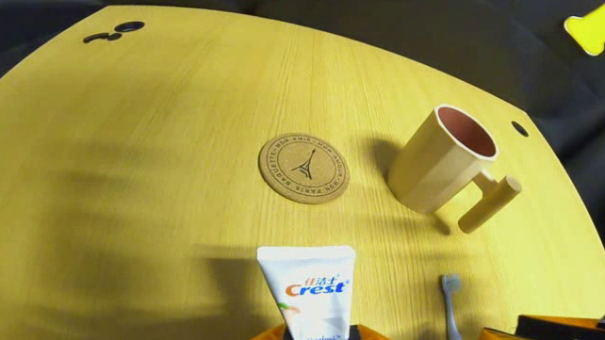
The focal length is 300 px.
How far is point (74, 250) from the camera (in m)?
0.155
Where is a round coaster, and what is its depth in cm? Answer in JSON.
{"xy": [303, 170], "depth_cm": 27.4}
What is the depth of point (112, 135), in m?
0.220
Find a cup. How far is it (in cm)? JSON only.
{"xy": [450, 151], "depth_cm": 23.5}
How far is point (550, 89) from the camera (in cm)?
56.4
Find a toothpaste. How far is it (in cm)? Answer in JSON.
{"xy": [308, 271], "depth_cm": 11.0}
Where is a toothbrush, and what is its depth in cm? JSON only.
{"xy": [450, 281], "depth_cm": 25.5}
